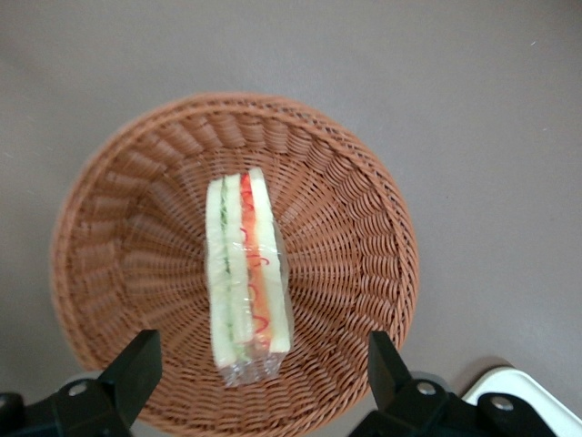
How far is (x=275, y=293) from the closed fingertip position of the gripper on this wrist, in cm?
6.8

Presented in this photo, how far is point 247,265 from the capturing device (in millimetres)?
238

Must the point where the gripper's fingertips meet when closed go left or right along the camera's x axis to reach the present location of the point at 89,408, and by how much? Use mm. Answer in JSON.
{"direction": "left", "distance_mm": 44}

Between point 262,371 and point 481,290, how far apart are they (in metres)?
0.247

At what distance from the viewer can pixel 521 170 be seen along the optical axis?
341mm

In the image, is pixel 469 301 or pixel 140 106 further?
pixel 469 301

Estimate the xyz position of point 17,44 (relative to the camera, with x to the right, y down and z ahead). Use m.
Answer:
(-0.236, -0.153, 0.301)

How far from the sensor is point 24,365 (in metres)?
0.338

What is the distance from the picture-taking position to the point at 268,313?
222 millimetres

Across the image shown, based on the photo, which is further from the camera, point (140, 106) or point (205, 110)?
point (140, 106)

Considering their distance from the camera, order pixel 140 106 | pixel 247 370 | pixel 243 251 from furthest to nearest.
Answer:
pixel 140 106, pixel 243 251, pixel 247 370

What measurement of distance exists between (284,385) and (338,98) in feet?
0.886

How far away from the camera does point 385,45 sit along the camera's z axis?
318mm

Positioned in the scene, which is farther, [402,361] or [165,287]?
[165,287]

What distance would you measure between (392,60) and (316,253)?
0.621 feet

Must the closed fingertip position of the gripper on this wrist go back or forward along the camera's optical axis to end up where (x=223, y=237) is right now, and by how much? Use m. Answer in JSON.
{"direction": "forward", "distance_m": 0.088}

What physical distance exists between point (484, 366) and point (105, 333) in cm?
37.0

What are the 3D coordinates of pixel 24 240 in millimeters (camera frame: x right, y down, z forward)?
(-248, 16, 323)

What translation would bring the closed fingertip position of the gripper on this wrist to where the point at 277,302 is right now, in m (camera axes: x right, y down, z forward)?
(0.002, -0.001, 0.065)

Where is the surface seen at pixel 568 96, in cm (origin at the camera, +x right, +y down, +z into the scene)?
(26.1, -12.1, 33.3)

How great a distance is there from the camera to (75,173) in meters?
0.318

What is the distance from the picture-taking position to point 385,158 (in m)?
0.332

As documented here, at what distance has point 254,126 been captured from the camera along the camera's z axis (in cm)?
28.1

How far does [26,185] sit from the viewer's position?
31.7cm

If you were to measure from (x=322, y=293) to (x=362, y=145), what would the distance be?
14.1 centimetres

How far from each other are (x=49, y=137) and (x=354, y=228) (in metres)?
0.286

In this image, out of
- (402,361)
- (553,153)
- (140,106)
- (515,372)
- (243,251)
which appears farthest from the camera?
(515,372)
